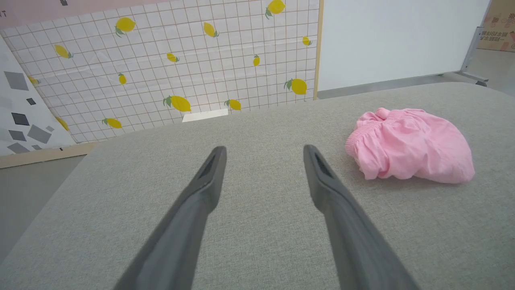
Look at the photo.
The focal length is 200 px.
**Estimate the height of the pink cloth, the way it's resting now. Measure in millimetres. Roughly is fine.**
roughly 61mm

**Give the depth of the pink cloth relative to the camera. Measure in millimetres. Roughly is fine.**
roughly 230mm

